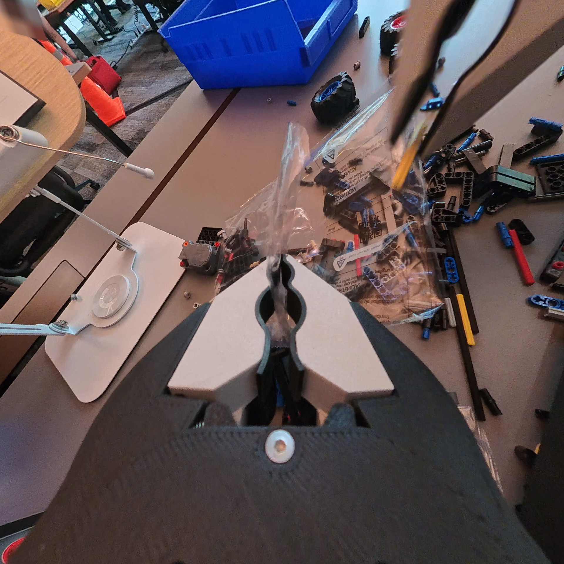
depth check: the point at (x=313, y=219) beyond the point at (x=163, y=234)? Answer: no
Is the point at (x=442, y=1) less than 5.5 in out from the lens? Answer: yes
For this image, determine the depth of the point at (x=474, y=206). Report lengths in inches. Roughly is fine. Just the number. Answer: 8
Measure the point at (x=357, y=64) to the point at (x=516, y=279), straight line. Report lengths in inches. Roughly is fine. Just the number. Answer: 14
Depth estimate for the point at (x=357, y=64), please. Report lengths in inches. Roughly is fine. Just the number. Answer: 14
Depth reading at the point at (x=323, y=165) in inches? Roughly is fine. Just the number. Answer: 10
